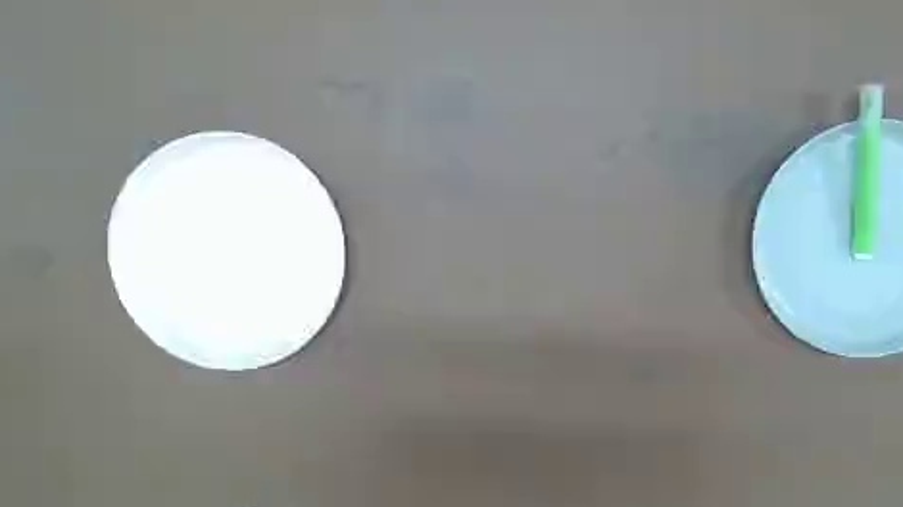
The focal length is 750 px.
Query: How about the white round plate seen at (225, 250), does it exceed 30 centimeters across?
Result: no
